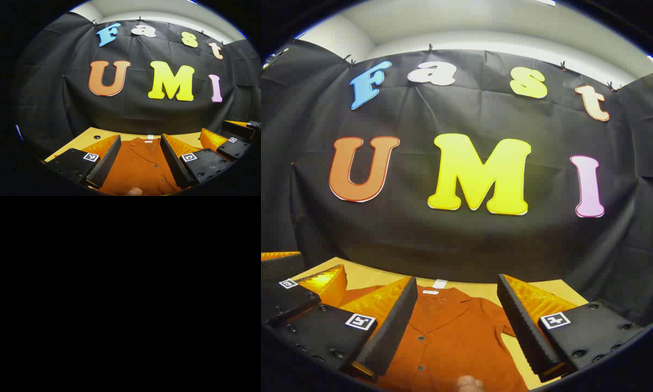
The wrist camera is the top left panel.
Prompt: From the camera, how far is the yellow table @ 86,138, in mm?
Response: 494 mm.

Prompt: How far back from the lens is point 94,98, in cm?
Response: 59.8 cm.

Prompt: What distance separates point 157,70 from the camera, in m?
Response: 0.553 m.

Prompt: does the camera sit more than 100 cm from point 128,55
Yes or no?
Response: No.

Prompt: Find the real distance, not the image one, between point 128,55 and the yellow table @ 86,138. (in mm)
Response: 753 mm.

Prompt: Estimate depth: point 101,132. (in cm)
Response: 62.1 cm.

